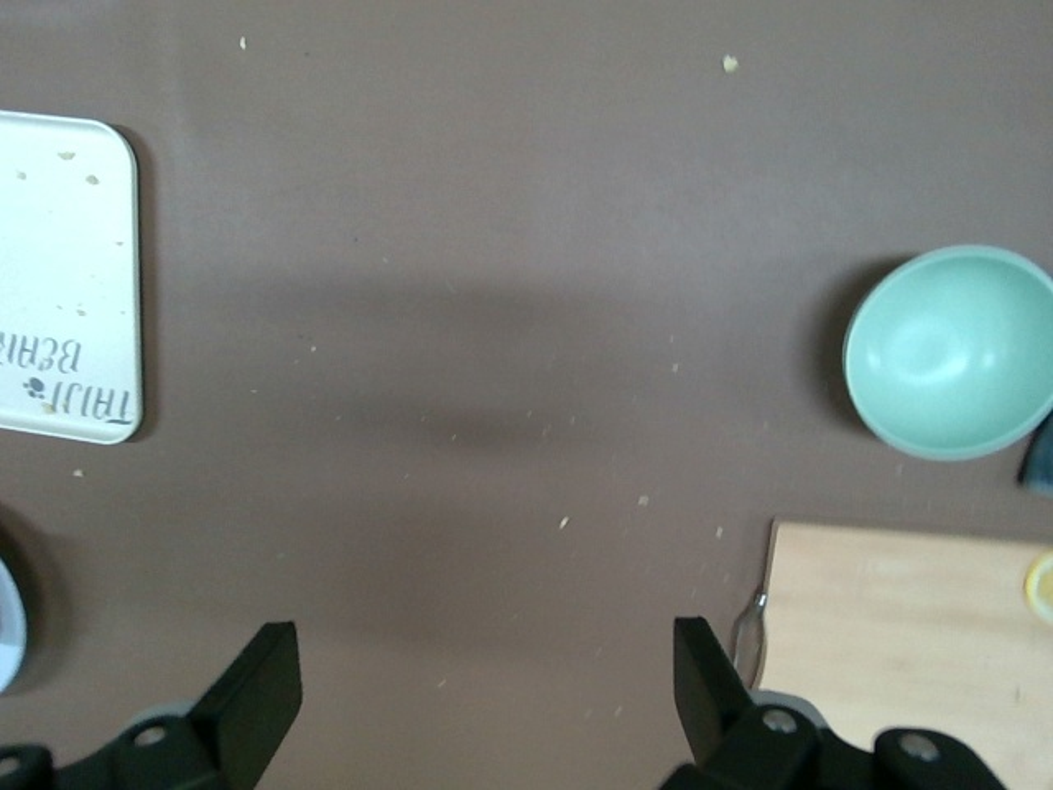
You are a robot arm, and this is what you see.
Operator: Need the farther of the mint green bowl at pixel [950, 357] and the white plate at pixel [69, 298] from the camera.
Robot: The white plate
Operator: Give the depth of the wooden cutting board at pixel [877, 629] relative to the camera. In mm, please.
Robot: 484 mm
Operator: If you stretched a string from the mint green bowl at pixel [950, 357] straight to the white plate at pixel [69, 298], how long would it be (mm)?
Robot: 692 mm
